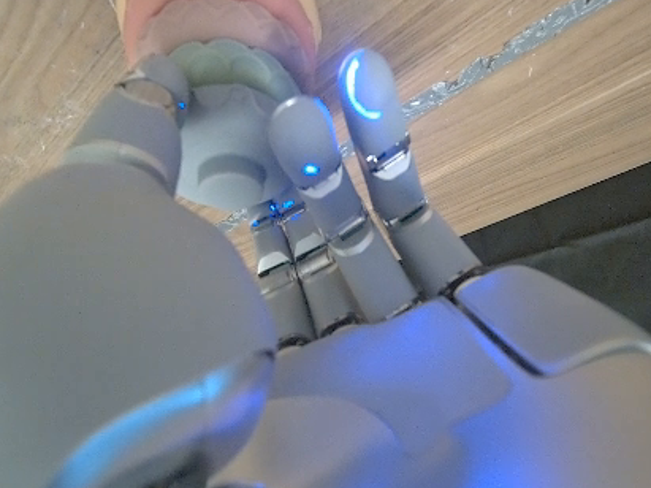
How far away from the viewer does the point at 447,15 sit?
19.3 cm

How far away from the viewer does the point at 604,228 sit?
0.377 m

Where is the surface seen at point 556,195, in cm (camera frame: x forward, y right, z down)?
(40.1, 26.7, -5.1)

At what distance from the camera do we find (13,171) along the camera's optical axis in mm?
247

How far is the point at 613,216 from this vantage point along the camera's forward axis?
0.375m

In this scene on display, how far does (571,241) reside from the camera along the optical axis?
393 millimetres

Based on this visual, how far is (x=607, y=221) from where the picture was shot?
378 mm

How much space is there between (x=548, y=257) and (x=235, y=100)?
408 mm

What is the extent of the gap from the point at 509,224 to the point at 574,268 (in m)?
0.084

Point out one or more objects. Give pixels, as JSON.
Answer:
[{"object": "grey-blue ring", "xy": [220, 149]}]

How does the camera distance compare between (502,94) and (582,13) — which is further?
(502,94)

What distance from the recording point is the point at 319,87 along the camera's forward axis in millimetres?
222

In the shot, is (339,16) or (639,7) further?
(639,7)

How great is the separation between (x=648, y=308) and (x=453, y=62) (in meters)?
0.306

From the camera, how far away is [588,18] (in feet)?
0.682

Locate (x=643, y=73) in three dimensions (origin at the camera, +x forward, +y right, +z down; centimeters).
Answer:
(25.4, 23.4, -11.5)

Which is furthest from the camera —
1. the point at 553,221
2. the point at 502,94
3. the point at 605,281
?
the point at 553,221

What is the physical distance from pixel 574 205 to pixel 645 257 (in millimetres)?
82
